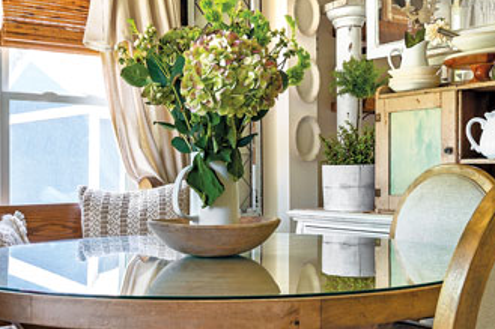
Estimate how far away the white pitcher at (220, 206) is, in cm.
181.1
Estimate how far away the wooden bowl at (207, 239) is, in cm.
168.8
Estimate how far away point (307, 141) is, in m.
4.35
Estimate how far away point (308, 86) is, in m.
4.37
